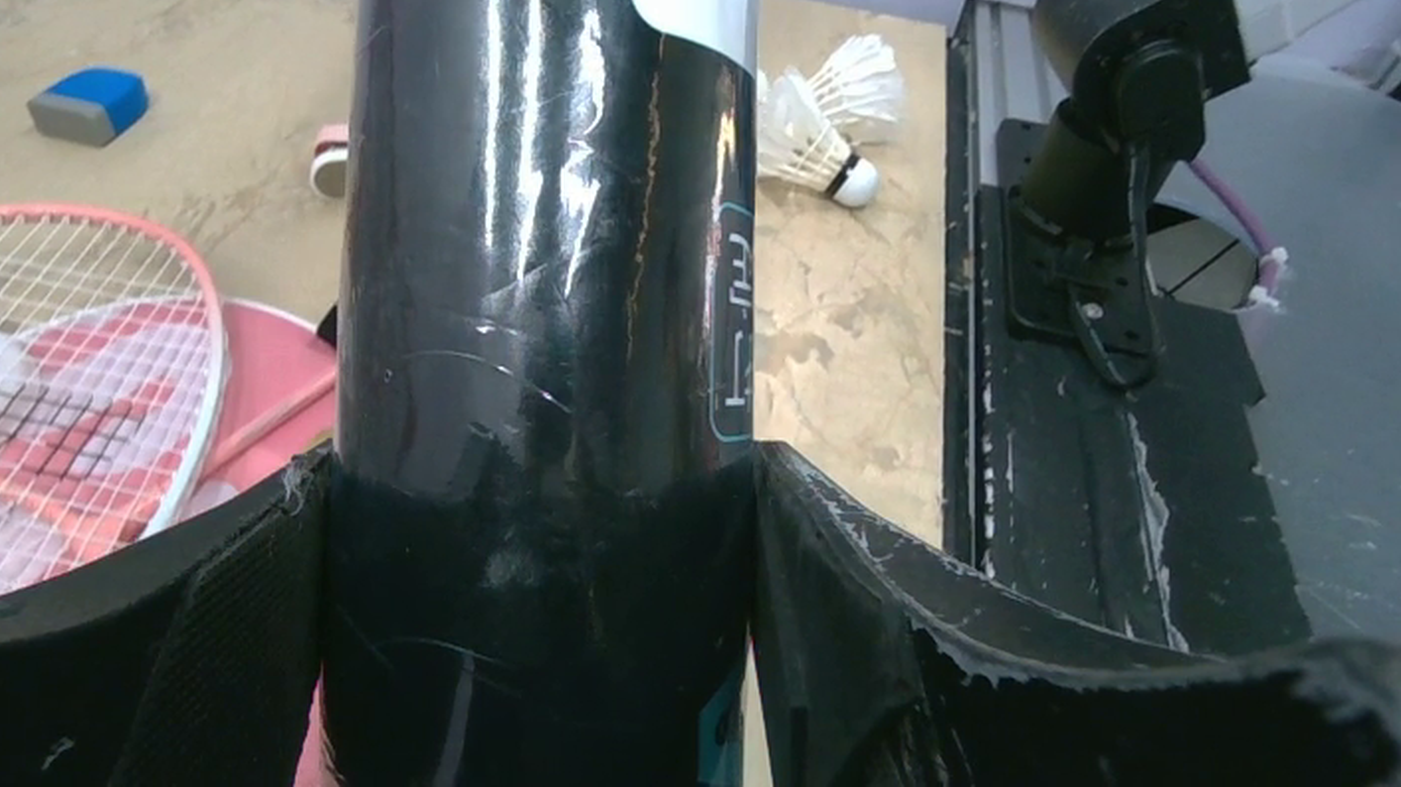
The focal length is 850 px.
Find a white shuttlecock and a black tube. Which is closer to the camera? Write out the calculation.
White shuttlecock: pixel (809, 157), depth ≈ 46.6 cm
Black tube: pixel (541, 510), depth ≈ 10.5 cm
Compare the depths: 10.5 < 46.6
Closer: black tube
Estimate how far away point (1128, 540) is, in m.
0.33
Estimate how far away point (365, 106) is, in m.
0.12
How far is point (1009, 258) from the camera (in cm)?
43.7
